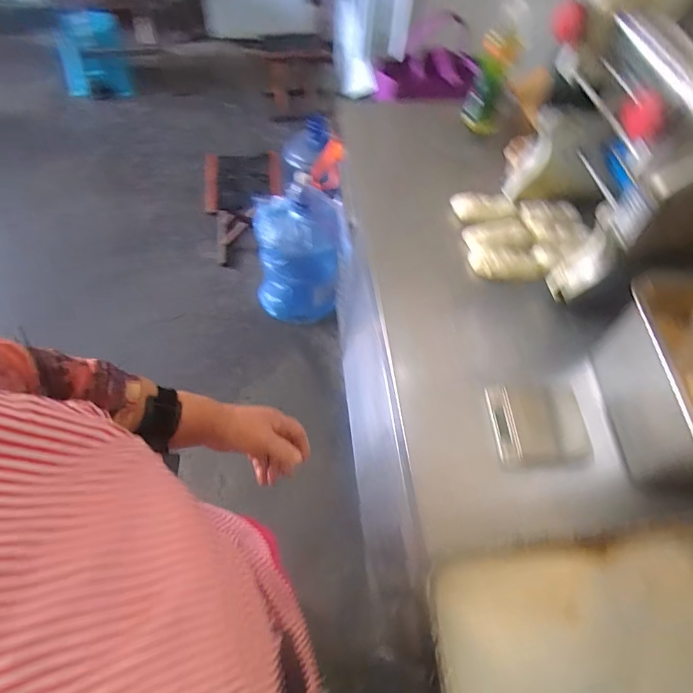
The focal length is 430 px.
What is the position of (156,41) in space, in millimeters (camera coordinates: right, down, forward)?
(-838, -1341, 1901)

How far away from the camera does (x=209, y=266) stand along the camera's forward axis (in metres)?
1.650

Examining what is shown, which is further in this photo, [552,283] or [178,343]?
[178,343]

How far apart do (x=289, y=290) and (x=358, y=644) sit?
1042 mm

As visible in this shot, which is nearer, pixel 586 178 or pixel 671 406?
pixel 671 406

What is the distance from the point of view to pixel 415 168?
4.029 feet

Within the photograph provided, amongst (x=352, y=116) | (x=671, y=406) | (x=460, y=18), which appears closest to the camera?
(x=671, y=406)

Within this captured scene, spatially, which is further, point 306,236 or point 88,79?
point 88,79

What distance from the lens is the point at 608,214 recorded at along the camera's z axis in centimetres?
57.5

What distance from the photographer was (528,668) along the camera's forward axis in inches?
17.22

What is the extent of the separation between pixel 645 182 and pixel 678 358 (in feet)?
0.661

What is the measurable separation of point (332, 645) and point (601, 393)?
3.253 feet

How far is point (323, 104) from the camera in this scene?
2190 mm

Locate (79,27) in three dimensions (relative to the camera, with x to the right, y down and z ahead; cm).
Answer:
(-107.8, -128.9, 174.2)

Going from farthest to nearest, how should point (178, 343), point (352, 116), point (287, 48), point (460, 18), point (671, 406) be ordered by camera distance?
point (287, 48), point (178, 343), point (352, 116), point (460, 18), point (671, 406)

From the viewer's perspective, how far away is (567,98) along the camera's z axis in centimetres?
67.7

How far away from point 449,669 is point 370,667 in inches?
34.15

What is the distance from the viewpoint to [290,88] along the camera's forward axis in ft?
7.030

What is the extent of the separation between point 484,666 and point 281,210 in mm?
1189

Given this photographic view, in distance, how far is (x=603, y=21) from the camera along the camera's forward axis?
0.580 metres

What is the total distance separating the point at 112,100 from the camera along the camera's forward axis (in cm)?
201.8

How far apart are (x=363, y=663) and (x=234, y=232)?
1.425 m

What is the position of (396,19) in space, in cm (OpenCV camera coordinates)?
(15.4, -101.2, 133.7)
